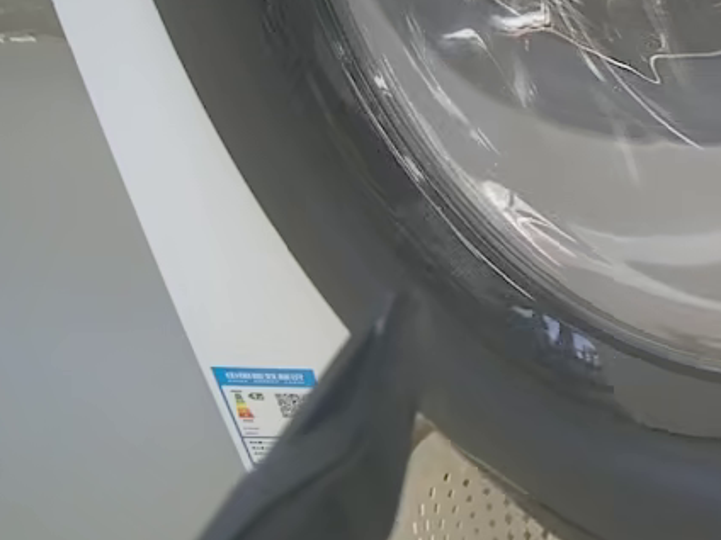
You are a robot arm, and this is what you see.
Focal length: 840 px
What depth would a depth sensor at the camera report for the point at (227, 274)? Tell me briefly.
The depth is 53.4 cm.
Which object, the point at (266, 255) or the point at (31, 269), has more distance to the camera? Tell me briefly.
That would be the point at (31, 269).
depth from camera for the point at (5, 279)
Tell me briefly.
91.1 cm, roughly.
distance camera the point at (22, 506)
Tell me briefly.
The camera is 70.6 cm from the point at (22, 506).
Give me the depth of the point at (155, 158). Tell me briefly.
It's roughly 48.3 cm from the lens.
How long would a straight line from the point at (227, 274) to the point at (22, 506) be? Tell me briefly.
28.3 cm or so.
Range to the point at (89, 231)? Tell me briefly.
It's roughly 94.1 cm from the lens.
